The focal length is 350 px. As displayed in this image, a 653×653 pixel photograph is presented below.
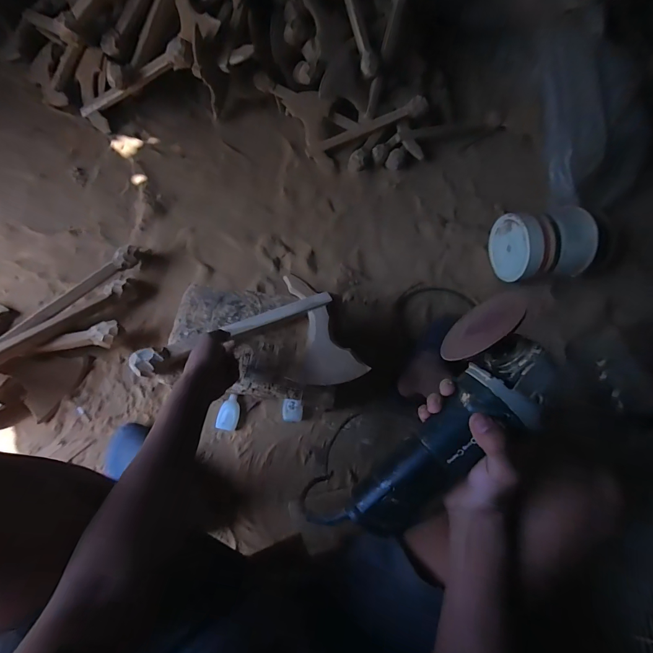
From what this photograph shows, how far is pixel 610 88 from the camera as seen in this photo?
0.915m

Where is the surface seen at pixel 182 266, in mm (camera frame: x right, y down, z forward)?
(-365, -153, 898)

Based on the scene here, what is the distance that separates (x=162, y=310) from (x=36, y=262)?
1.057ft

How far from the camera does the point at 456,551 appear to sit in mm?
357

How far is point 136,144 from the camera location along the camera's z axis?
1.002 meters

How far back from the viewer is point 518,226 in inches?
35.12

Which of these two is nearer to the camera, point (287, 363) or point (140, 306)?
point (287, 363)

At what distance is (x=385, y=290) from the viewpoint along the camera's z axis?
3.121 ft

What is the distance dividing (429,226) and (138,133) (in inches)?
34.86

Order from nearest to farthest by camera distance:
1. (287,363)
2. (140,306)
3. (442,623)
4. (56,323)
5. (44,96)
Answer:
(442,623) < (287,363) < (56,323) < (140,306) < (44,96)

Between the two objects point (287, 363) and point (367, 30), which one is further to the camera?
point (367, 30)

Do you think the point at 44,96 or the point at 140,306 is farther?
the point at 44,96

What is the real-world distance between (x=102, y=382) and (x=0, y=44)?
3.552 ft

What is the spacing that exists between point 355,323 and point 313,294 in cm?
25.3

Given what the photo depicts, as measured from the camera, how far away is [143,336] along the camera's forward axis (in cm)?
82.2

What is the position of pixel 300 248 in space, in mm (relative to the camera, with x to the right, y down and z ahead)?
(-70, -211, 964)

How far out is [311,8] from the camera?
3.134 feet

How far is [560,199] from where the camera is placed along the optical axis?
101.8 centimetres

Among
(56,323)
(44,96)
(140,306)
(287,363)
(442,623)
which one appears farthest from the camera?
(44,96)

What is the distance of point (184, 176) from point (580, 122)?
1.098m

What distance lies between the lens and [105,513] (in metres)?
0.350

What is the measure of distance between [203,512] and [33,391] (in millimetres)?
423

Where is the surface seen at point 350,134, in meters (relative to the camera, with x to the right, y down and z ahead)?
(0.071, -0.573, 1.057)
